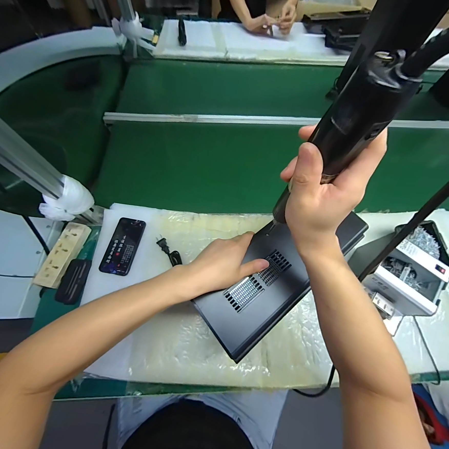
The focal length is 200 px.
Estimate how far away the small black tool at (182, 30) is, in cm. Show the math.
Edges: (180, 17), (183, 46)
Physical size parallel to the image plane ≈ 14.7 cm
Apparent size = √((183 − 180)² + (46 − 17)²) = 29 px
Depth = focal length × physical size / apparent size = 200 × 14.7 / 29 = 101.4 cm
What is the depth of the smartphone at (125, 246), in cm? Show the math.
Edges: (134, 219), (111, 274)
Physical size parallel to the image plane ≈ 16.0 cm
Apparent size = √((134 − 111)² + (274 − 219)²) = 60 px
Depth = focal length × physical size / apparent size = 200 × 16.0 / 60 = 53.3 cm
